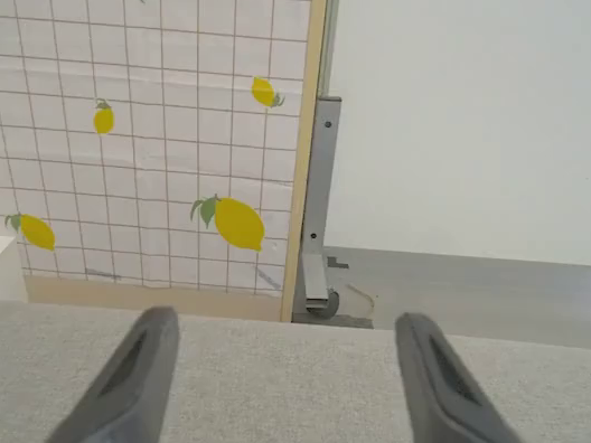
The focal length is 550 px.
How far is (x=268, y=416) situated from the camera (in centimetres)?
30.6

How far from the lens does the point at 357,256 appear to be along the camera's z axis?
1126 millimetres

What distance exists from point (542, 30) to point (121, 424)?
3.181 feet

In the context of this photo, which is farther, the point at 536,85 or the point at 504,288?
the point at 504,288

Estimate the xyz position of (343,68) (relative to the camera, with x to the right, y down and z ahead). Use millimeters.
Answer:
(76, -245, 921)

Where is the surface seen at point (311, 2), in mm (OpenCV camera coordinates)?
(20, -278, 732)

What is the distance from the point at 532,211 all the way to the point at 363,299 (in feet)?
1.139

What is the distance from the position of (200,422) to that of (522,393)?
0.213 m

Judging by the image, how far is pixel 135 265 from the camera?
91.0cm

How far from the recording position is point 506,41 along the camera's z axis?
35.54 inches

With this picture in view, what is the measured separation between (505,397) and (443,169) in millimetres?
689

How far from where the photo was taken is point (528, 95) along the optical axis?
0.939 meters

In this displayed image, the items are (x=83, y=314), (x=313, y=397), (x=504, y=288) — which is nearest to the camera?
(x=313, y=397)

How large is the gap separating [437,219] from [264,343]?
73.0cm

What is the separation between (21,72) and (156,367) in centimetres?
80.5

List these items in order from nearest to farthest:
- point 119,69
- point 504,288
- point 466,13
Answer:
point 119,69 → point 466,13 → point 504,288

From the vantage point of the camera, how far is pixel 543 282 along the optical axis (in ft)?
3.874

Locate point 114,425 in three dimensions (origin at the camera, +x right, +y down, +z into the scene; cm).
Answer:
(-2.6, 3.0, 7.6)

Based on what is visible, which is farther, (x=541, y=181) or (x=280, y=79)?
(x=541, y=181)

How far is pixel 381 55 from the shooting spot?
912 mm

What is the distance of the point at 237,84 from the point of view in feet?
2.547

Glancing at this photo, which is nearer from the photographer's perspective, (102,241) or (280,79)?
(280,79)

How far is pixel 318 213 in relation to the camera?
3.328 feet
